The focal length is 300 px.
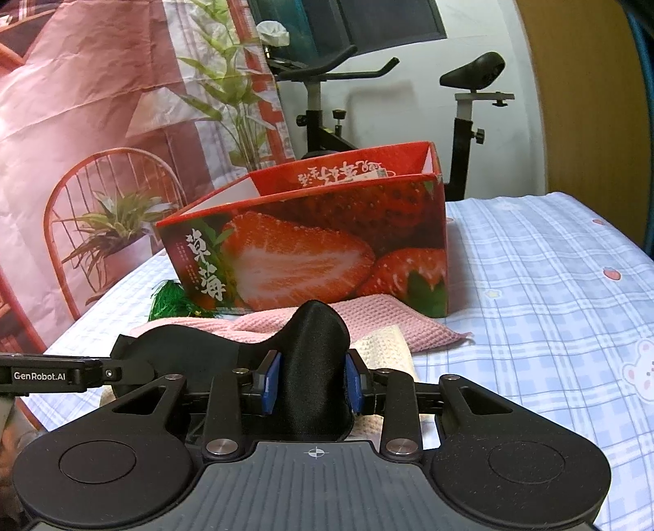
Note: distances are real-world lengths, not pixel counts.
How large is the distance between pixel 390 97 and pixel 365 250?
1.223 metres

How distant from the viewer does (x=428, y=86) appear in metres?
1.011

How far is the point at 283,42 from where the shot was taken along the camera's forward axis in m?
1.231

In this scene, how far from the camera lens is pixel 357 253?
9.91 inches

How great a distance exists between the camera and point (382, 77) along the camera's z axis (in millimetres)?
1091

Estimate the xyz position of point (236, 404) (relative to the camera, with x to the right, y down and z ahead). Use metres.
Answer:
(-0.020, 0.031, 0.073)

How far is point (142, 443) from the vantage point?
52 millimetres

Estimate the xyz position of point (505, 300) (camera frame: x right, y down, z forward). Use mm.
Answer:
(181, 13, 247)

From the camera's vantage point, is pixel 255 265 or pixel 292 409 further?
pixel 255 265

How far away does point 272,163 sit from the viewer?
1031 millimetres

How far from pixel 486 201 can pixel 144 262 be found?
2.467 ft

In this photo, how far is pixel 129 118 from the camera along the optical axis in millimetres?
597

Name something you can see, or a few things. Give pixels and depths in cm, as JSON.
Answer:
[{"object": "blue checked sheet", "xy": [552, 294], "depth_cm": 23.0}, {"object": "exercise bike", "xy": [466, 106], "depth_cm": 76.7}]

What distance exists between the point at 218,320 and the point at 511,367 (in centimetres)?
26.0

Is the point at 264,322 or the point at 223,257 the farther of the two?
the point at 223,257

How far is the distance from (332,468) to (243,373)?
0.171 feet

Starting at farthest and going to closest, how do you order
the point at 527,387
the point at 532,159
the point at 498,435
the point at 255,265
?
the point at 532,159 → the point at 255,265 → the point at 527,387 → the point at 498,435

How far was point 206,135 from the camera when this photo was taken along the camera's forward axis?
0.802m
